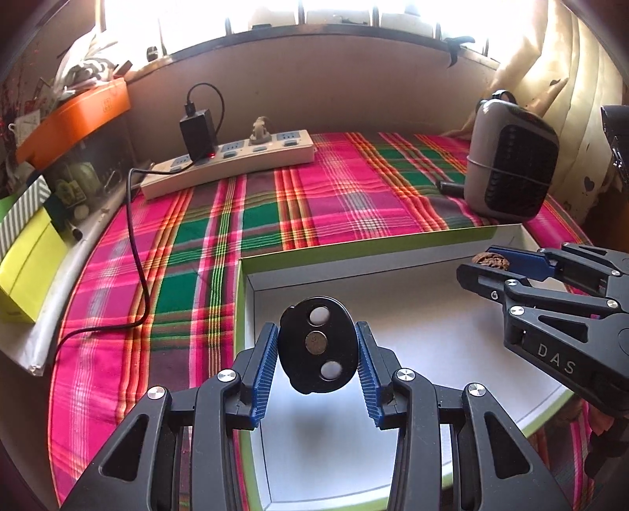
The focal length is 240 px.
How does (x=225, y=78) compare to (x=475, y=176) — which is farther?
(x=225, y=78)

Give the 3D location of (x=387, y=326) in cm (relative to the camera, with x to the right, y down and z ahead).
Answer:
(4.7, 3.8, 14.7)

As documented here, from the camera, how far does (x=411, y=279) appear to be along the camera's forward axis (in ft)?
0.552

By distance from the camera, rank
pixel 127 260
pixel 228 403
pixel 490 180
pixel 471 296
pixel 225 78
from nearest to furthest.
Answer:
pixel 228 403 < pixel 471 296 < pixel 490 180 < pixel 127 260 < pixel 225 78

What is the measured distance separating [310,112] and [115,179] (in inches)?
15.87

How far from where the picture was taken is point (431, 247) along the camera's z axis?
16.3 cm

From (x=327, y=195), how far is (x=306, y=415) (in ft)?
0.669

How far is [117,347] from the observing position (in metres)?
0.140

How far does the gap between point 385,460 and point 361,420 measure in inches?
1.10

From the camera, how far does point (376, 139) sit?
360 mm

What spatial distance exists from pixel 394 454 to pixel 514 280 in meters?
0.113

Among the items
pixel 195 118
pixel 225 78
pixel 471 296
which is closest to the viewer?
pixel 471 296

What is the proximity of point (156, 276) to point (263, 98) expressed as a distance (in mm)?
373

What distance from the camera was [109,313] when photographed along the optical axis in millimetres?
159

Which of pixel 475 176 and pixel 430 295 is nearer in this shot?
pixel 430 295

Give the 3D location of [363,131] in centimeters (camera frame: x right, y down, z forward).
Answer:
(9.0, -25.0, 38.9)

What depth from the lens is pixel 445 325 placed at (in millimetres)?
143

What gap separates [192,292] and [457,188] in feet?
0.975

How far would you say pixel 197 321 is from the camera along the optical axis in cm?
15.6

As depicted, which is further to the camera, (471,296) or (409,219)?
(409,219)

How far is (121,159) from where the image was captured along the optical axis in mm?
337

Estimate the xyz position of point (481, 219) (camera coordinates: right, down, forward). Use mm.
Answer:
(182, -52, 214)

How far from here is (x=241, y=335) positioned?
0.403 ft
